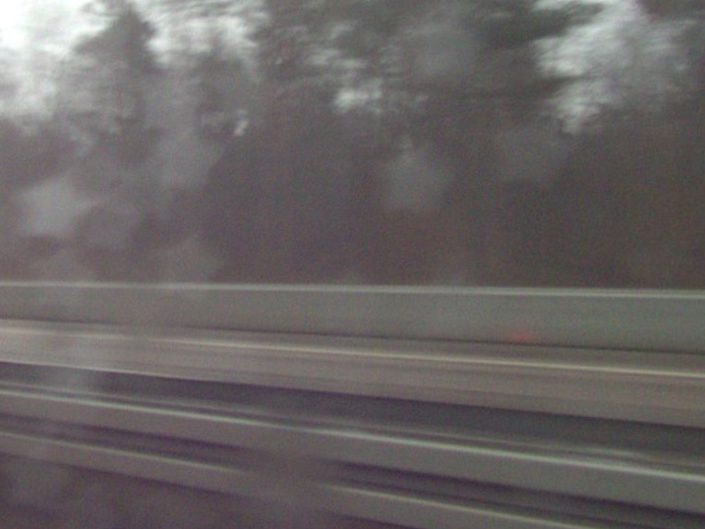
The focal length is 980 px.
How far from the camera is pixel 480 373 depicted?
3663 mm

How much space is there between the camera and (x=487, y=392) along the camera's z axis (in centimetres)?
384

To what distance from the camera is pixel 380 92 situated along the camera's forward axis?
42.1 metres

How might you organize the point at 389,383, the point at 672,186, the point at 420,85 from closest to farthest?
1. the point at 389,383
2. the point at 672,186
3. the point at 420,85

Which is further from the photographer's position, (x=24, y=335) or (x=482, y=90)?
(x=482, y=90)

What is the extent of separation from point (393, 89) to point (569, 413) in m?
38.6

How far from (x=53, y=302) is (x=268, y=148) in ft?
103

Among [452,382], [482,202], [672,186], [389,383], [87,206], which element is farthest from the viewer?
[482,202]

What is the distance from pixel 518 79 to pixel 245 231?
4595cm

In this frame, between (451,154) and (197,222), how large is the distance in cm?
2961

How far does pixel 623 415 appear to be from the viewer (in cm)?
399

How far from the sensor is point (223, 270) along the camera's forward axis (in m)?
4.15

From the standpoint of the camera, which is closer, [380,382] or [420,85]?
[380,382]

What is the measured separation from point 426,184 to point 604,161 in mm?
5296

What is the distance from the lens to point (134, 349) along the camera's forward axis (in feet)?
14.2

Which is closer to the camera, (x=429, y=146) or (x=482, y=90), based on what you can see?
(x=429, y=146)

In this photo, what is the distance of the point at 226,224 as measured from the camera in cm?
417

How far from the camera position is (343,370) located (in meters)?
3.91

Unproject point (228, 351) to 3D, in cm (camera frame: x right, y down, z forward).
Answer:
(-52, 36, 411)

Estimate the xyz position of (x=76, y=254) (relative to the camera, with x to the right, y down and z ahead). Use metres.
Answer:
(-1.33, -0.05, 4.60)

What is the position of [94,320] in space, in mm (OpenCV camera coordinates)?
(-1194, 256, 4467)

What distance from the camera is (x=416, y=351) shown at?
380cm

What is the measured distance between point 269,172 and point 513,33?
15826mm
